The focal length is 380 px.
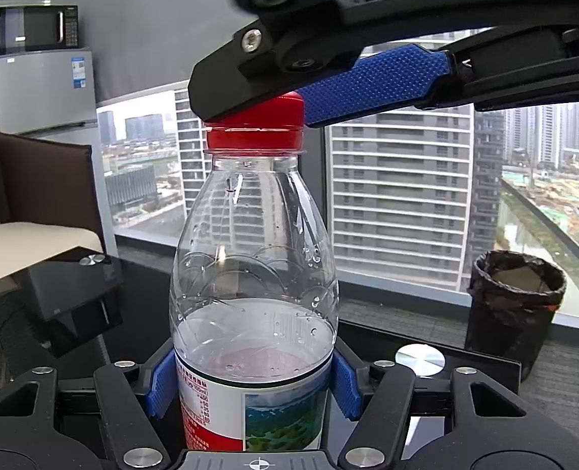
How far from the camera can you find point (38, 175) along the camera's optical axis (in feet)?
3.042

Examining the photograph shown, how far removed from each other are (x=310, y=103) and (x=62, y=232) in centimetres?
89.5

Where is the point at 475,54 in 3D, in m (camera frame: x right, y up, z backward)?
(0.061, 0.059, -0.102)

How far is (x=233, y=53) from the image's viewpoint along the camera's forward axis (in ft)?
0.292

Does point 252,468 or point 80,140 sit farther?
point 80,140

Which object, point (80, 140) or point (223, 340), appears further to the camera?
point (80, 140)

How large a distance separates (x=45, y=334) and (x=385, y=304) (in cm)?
112.8

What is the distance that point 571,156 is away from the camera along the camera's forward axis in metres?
0.853

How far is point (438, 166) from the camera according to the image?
3.592 feet

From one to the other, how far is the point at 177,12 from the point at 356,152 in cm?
83.8

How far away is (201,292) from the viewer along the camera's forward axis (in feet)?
0.329

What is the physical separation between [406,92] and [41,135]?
1.636 m

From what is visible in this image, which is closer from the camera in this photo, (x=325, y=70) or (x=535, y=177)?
(x=325, y=70)

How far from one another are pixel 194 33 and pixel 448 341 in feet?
4.354

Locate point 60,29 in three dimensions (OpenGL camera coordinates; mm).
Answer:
(-1026, 988, -1337)

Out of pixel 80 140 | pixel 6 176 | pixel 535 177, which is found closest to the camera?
pixel 535 177

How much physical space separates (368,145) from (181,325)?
117.3 centimetres

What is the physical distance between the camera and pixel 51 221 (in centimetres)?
95.0

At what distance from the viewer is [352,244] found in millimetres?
1328

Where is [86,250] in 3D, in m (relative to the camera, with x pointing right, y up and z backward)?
(-0.316, -0.020, -0.535)

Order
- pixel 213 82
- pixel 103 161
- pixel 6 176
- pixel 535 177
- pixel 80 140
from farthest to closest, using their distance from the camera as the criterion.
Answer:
1. pixel 103 161
2. pixel 80 140
3. pixel 6 176
4. pixel 535 177
5. pixel 213 82

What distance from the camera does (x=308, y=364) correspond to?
0.104 metres

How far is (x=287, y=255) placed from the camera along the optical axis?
0.331 ft
